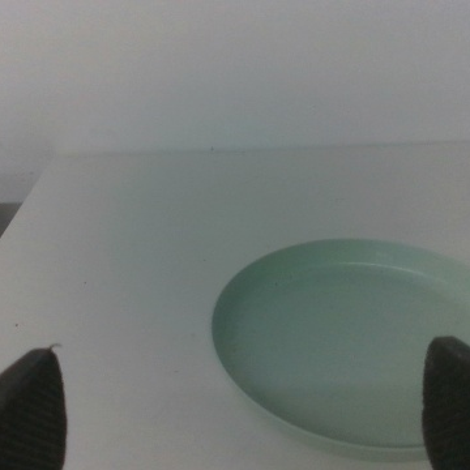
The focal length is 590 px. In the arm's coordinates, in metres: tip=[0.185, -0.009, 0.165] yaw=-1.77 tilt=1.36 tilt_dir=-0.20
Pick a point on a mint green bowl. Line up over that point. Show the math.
Mint green bowl: at (333, 312)
Spot straight below the gripper: below the image
Gap right in the image ≈ 0.070 m
Gap up in the image ≈ 0.220 m
Image right, in the arm's axes = (cos(yaw), sin(yaw)) = (cos(-1.77), sin(-1.77)) = (-0.198, -0.980)
Image up, in the arm's axes = (-sin(yaw), cos(yaw)) = (0.980, -0.198)
Move = gap right × image right + gap up × image up = 0.070 × (-0.198, -0.980) + 0.220 × (0.980, -0.198) = (0.202, -0.112) m
New position = tip + move = (0.185, -0.009) + (0.202, -0.112) = (0.387, -0.121) m
Length of the move = √(0.202² + (-0.112)²) = 0.231 m
Already lined up (within 0.02 m)? 0.231 ≥ 0.02, so no
